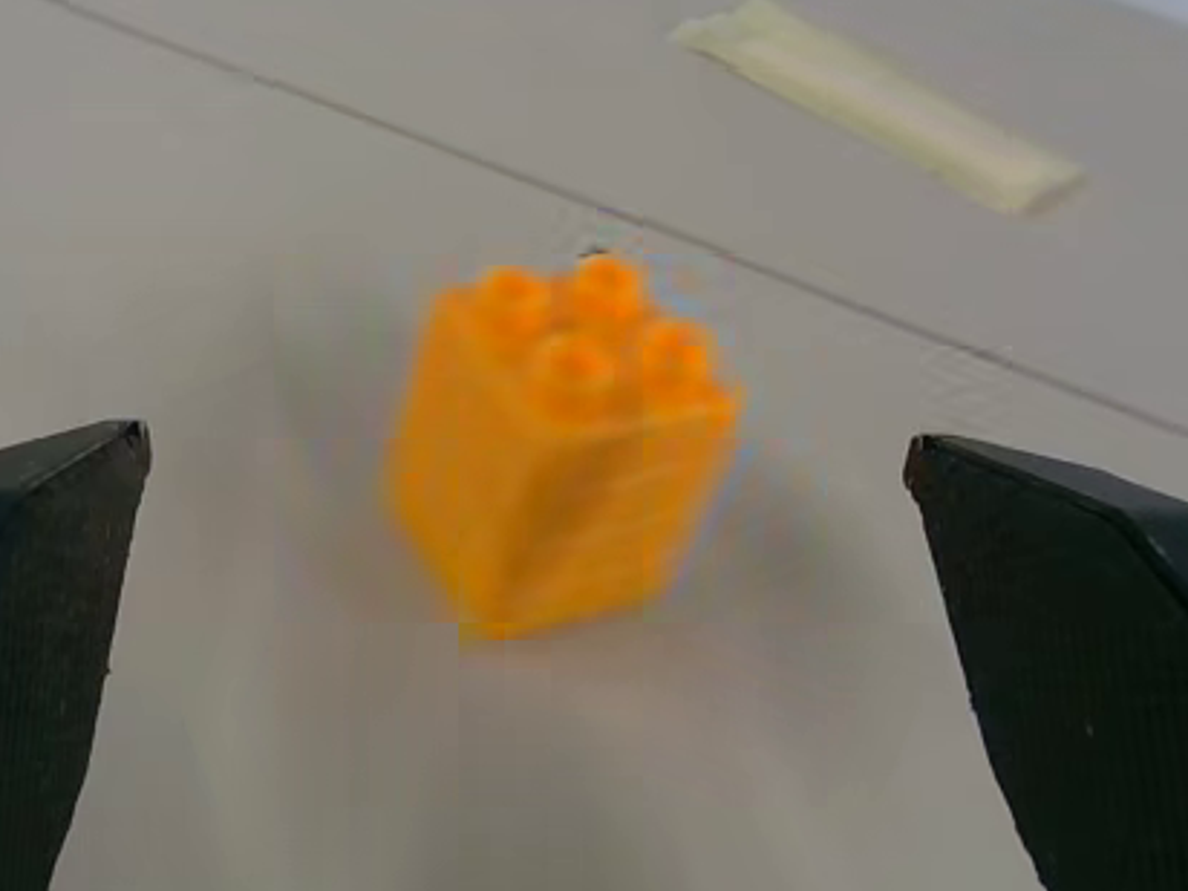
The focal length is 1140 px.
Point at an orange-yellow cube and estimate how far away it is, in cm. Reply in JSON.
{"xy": [557, 445], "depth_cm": 14.0}
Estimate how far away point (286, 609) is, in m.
0.15
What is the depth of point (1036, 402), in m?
0.23
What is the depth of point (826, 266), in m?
0.26
